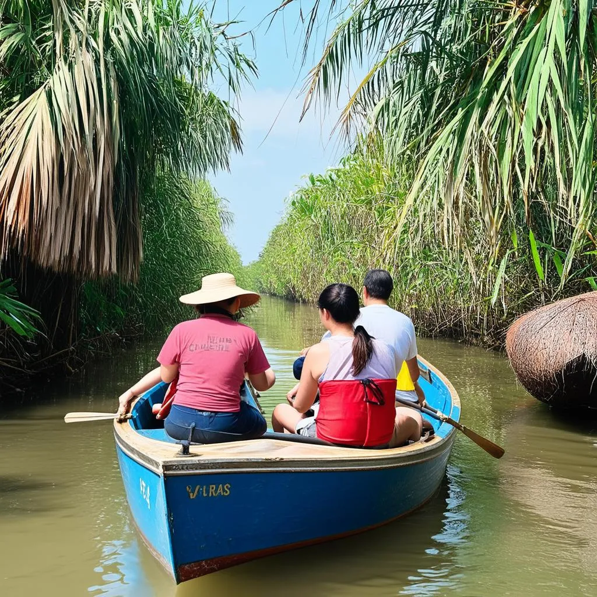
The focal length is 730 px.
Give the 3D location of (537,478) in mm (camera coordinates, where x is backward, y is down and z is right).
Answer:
(-5652, 1383, 1841)

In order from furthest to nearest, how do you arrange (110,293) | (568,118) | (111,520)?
(110,293), (568,118), (111,520)

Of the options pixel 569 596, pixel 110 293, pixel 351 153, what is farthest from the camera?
pixel 110 293

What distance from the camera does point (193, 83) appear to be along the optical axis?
9.79 meters

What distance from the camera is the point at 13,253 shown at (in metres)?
8.20

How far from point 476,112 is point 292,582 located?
4091 mm

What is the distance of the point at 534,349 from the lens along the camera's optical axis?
733cm

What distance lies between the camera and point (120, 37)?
818 centimetres

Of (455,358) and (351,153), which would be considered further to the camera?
(455,358)

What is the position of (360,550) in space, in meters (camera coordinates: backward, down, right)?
(-4.15, 1.42, 0.35)

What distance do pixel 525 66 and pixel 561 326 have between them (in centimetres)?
260

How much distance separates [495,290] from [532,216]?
6.85 feet

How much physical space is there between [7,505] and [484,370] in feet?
25.0

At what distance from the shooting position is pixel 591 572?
12.7ft

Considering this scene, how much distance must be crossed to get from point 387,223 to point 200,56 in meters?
5.52

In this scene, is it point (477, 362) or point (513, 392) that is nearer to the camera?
point (513, 392)

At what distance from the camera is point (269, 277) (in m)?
51.8

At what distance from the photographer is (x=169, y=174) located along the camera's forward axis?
1245 centimetres

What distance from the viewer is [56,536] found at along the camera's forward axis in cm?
439

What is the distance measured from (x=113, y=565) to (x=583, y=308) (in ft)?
16.7

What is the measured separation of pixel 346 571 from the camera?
3869 millimetres

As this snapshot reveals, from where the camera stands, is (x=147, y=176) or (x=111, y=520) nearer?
(x=111, y=520)

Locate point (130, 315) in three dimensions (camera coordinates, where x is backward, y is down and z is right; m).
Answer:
(-13.35, 0.31, -3.05)
